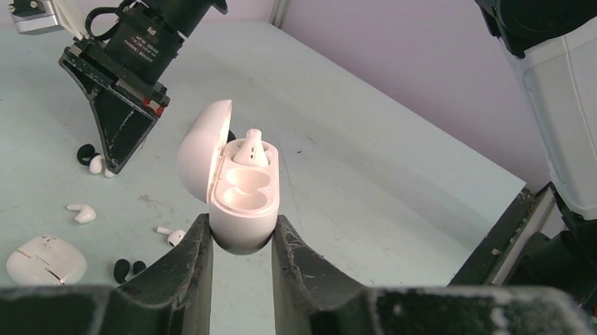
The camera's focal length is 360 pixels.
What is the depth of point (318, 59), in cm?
83.6
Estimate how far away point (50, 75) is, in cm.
50.8
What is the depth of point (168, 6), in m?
0.32
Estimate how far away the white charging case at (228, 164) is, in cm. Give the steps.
Physical size: about 5.2 cm
Opposite edges: (199, 113), (270, 237)
Size in pixels = sqrt((270 - 199)^2 + (237 - 113)^2) = 143 px
Distance = focal length * physical size / size in pixels = 360 * 5.2 / 143 = 13.1 cm
